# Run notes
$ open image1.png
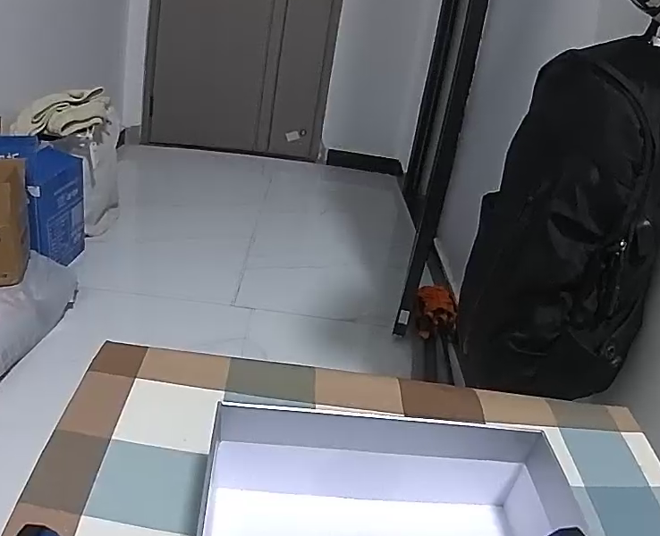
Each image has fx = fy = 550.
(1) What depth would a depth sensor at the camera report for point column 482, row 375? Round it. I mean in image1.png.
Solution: 0.7 meters.
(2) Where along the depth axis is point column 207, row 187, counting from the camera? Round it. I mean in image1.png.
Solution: 2.0 meters.
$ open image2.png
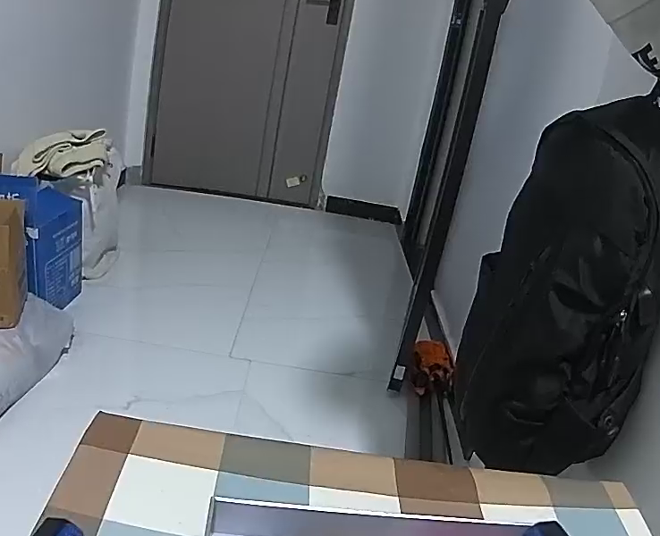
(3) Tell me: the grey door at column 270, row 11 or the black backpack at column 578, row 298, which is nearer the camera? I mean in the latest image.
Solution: The black backpack.
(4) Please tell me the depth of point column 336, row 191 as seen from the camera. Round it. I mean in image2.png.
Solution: 2.6 meters.
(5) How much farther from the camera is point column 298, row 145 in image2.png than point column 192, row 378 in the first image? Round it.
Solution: 2.1 meters.
